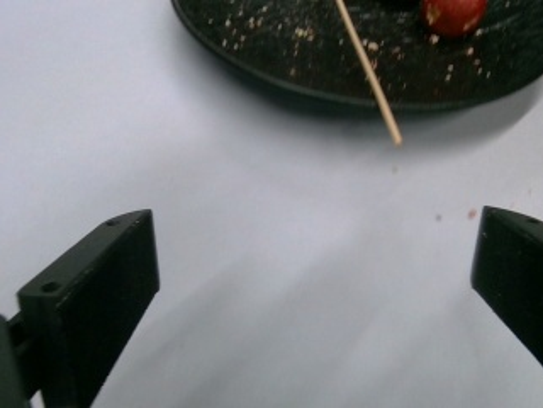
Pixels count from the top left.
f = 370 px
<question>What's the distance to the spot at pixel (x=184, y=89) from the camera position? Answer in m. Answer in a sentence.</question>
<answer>The distance between the lens and the spot at pixel (x=184, y=89) is 0.181 metres.</answer>
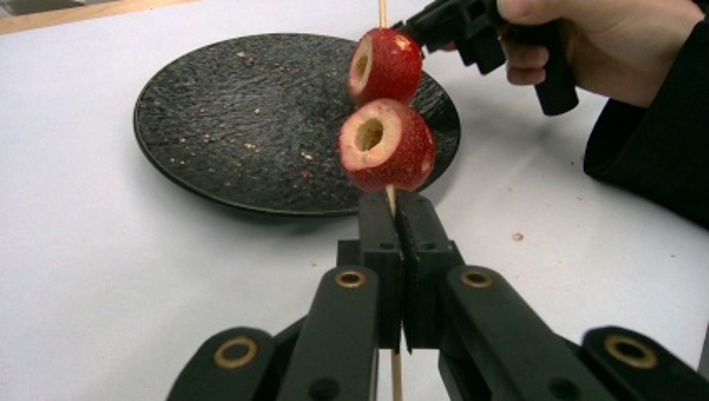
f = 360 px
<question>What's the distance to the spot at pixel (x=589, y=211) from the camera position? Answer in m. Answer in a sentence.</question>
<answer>The distance between the lens and the spot at pixel (x=589, y=211) is 0.232 metres.</answer>
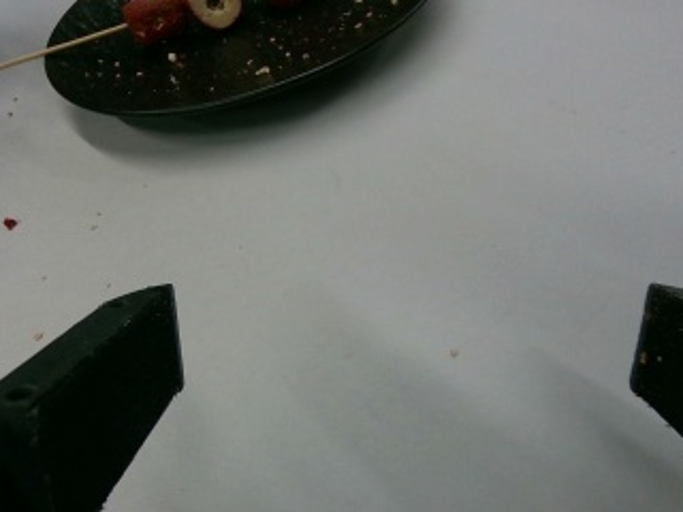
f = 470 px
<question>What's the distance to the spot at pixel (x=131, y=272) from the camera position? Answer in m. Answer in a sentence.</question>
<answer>The distance between the lens and the spot at pixel (x=131, y=272) is 0.169 metres.</answer>
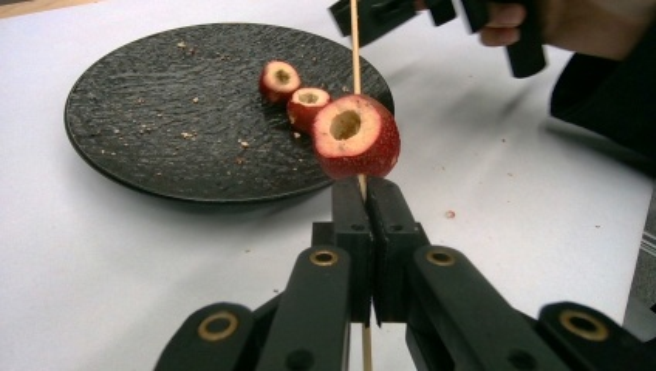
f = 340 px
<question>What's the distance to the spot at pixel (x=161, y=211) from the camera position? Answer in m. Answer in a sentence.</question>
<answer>The distance between the lens and the spot at pixel (x=161, y=211) is 0.182 metres.</answer>
